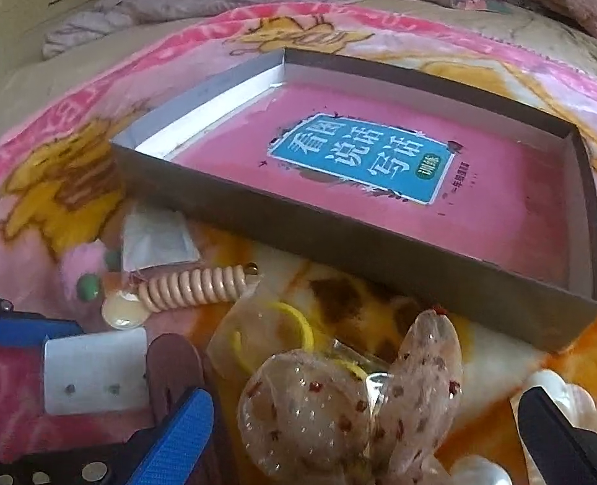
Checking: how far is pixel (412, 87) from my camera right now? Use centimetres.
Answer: The depth is 32.8 centimetres.
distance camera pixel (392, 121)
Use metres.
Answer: Approximately 0.314 metres.
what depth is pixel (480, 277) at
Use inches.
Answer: Somewhere near 5.8 inches.
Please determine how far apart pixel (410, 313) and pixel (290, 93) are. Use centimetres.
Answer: roughly 26.7 centimetres
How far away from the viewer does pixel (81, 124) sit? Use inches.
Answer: 14.5 inches from the camera.
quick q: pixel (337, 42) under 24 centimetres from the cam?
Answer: Nope
